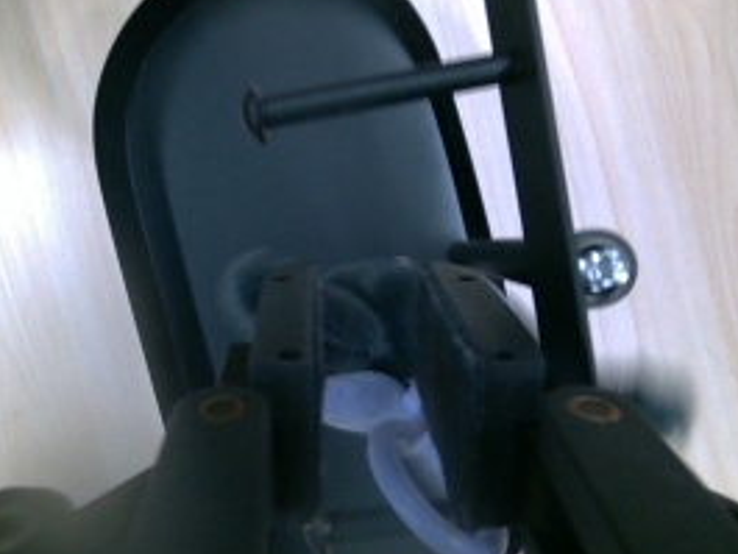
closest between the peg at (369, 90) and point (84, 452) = The peg at (369, 90).
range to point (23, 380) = 29.1 cm.
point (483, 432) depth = 7.5 cm.
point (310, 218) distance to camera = 27.7 cm.
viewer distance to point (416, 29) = 26.9 cm.
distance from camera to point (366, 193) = 27.5 cm.
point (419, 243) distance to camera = 27.4 cm.
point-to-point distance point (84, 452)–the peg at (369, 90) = 27.1 cm.
